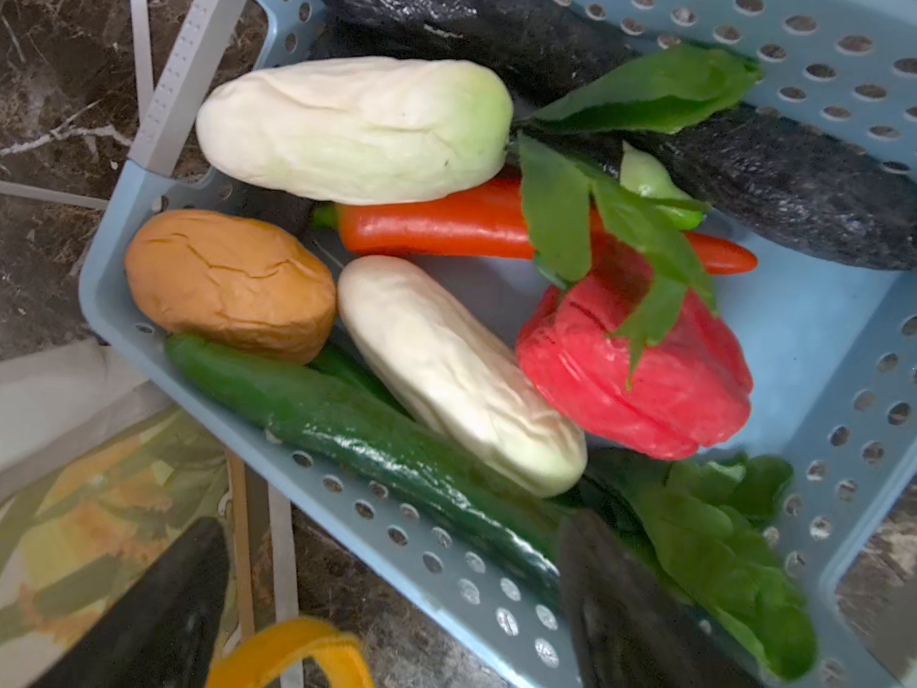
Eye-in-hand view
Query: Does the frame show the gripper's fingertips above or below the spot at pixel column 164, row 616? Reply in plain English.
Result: In the frame, the gripper's fingertips are above the spot at pixel column 164, row 616.
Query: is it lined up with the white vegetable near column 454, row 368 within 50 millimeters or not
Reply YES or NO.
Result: YES
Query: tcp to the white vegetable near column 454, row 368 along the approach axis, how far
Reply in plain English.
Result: About 86 millimeters, forward only.
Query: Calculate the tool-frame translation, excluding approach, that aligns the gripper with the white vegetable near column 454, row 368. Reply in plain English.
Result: Shift 26 millimeters to the right and 24 millimeters down.
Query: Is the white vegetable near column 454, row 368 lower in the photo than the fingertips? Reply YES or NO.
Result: NO.
